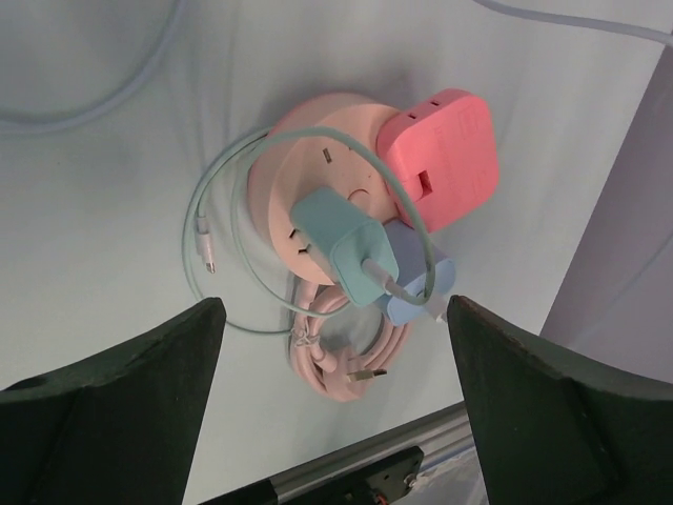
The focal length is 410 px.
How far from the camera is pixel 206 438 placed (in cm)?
27.2

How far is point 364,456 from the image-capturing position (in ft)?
1.268

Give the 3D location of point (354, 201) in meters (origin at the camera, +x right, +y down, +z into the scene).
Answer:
(0.008, -0.025, 0.210)

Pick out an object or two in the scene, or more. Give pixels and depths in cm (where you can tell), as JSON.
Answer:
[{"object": "round pink socket", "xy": [290, 179], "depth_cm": 19.4}, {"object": "blue plug", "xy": [415, 280], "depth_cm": 19.9}, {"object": "coral adapter", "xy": [442, 158], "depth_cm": 19.8}, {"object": "teal plug", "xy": [337, 246], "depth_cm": 16.9}, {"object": "thin teal cable", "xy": [210, 253]}]

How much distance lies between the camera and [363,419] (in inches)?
14.18

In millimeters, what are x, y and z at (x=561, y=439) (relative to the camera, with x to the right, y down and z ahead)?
(39, 33, 72)

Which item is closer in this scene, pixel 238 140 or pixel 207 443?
pixel 238 140

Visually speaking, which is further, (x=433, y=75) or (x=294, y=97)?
(x=433, y=75)

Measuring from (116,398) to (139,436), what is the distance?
14mm

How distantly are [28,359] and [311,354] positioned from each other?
0.152 meters

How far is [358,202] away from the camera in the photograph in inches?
8.32

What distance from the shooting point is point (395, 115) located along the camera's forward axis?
0.657 ft

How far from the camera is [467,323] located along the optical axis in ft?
0.412

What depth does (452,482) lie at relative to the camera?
522 millimetres

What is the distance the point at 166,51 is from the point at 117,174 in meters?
0.055

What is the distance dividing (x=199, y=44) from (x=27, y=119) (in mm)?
72

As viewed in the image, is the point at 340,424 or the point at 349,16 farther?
the point at 340,424

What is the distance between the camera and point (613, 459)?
60mm
